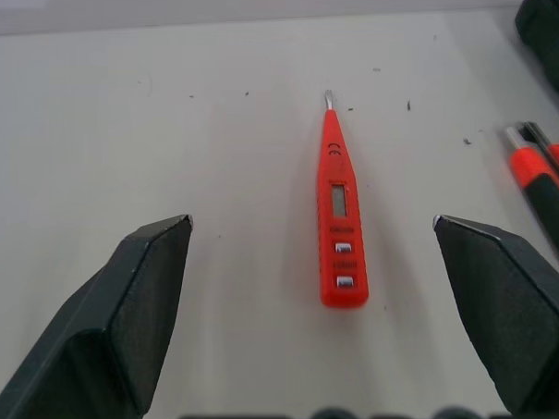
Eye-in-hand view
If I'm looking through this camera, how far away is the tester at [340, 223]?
144 mm
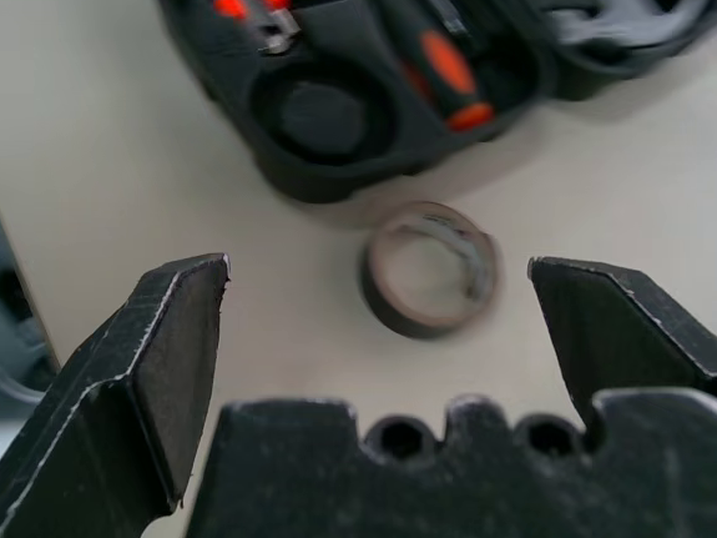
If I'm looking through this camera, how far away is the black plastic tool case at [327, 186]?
184 mm
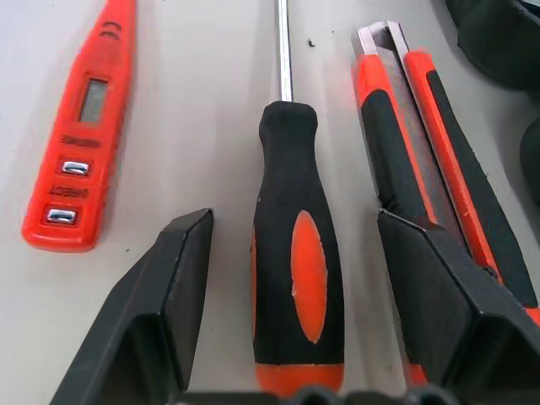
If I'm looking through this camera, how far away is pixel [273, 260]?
84 mm
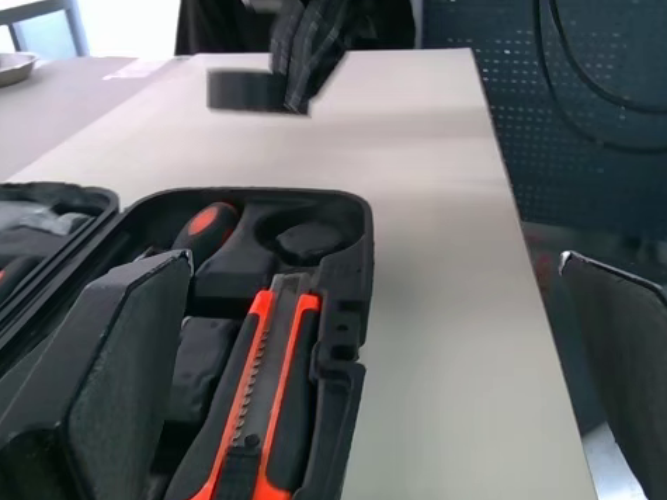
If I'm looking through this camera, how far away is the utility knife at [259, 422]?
185 mm
